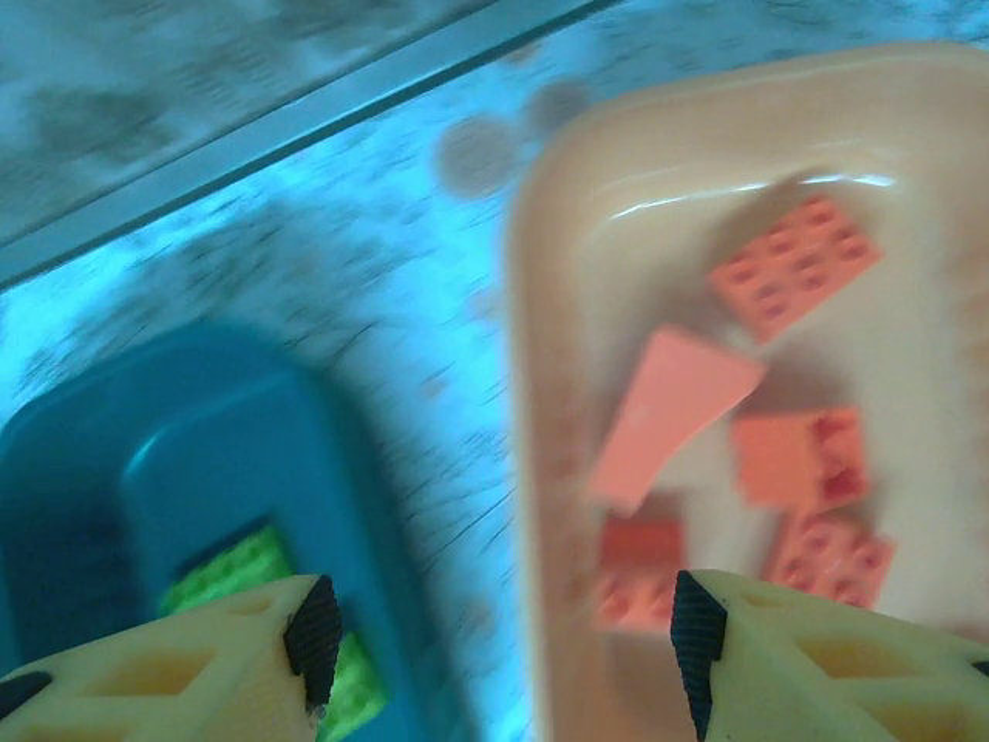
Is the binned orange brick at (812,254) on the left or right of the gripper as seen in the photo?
Right.

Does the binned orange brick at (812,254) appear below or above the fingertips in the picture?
Above.

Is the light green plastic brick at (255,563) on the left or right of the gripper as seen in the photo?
Left.

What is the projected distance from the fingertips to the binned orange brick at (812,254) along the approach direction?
13.5cm.

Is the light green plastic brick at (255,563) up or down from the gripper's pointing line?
Down.

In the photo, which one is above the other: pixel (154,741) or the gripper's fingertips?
The gripper's fingertips.

